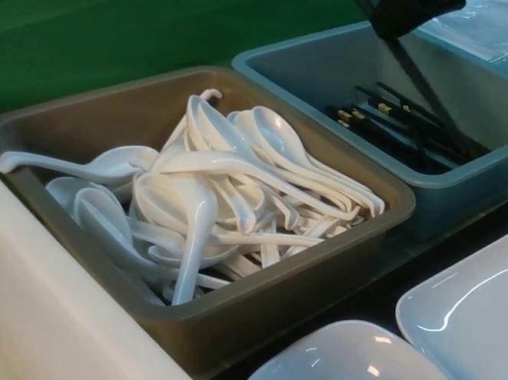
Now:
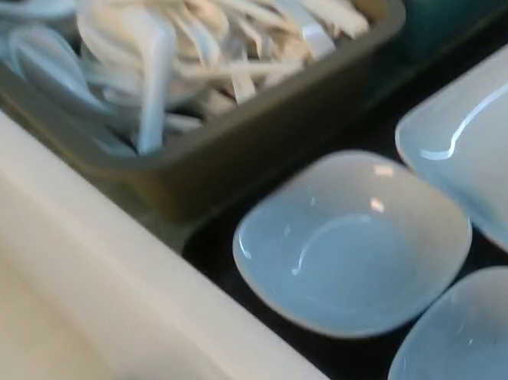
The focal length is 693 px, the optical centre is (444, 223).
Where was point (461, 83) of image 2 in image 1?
[458, 266]
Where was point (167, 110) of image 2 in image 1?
[201, 268]
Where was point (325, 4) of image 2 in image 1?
[347, 189]
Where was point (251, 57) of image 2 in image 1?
[279, 228]
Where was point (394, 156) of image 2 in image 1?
[393, 328]
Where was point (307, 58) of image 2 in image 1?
[326, 233]
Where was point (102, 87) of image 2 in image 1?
[147, 243]
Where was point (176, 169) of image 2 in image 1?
[202, 322]
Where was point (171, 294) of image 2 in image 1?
out of view
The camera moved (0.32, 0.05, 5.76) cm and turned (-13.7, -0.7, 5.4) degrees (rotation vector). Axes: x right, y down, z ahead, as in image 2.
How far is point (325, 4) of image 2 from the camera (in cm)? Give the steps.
In image 1: (347, 189)
Lens distortion: small
Without the rotation = (347, 189) rotated by (13.7, 0.7, -5.4) degrees = (341, 28)
Shift in y = 28 - 4 = 24 px
Pixels from centre = 28 - 223 = -195 px
Depth = (focal length * move down - pixels from centre * move ahead) / shift = (693 * 0.05 - (-195) * 5.76) / 24 = (34.65 - (-1123.2)) / 24 = 1157.85 / 24 = 48.2 cm
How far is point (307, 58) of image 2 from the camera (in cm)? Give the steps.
In image 1: (326, 233)
Lens distortion: small
Without the rotation = (326, 233) rotated by (13.7, 0.7, -5.4) degrees = (326, 76)
Shift in x = 326 - 307 = 19 px
Pixels from centre = 326 - 444 = -118 px
Depth = (focal length * move right - pixels from centre * move ahead) / shift = (693 * 0.32 - (-118) * 5.76) / 19 = (221.76 - (-679.68)) / 19 = 901.44 / 19 = 47.4 cm
